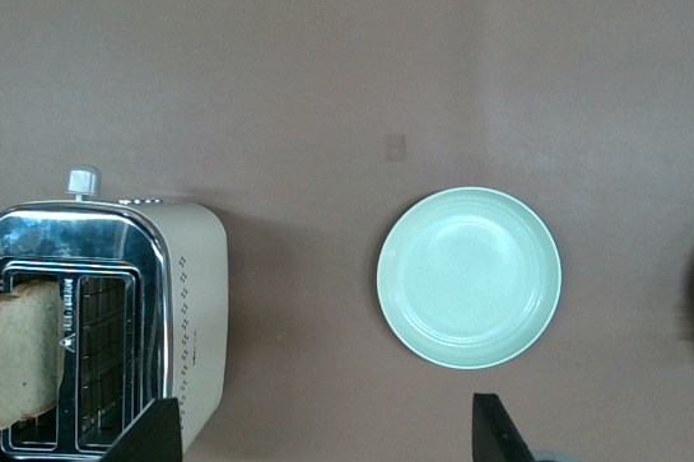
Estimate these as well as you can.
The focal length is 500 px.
- Which horizontal side of the robot's hand does the plate at (467, 269) occupy in the photo?
- Right
- Compared with the plate at (467, 269), is the bread slice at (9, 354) closer to the camera or farther from it?
- Closer
- relative to the toaster, is the bread slice left or right in the picture?
- Left
- Suppose the gripper extends 40 cm forward. Do the fingertips end up beyond the point level with the toaster? (yes/no)
- Yes
- in the photo, does the bread slice have to go down or up to get to the toaster?
- Up
